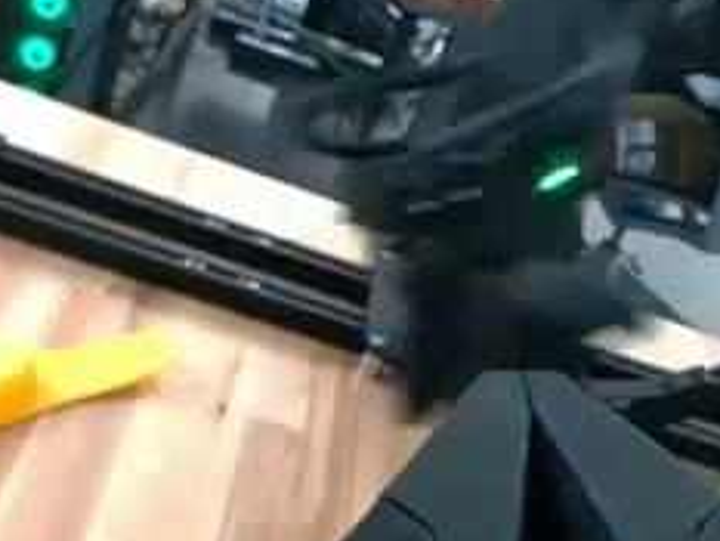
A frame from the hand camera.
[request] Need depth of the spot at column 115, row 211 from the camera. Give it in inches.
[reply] Approximately 26.5in.
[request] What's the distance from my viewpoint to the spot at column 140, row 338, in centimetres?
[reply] Estimated at 59.1cm.
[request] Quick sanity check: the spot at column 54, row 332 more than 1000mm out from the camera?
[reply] nope
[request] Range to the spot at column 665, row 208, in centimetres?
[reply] It's roughly 207.9cm from the lens.
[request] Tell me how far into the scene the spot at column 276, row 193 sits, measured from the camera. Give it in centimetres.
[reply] Maybe 77.5cm.
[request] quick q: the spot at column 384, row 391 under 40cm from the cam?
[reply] nope
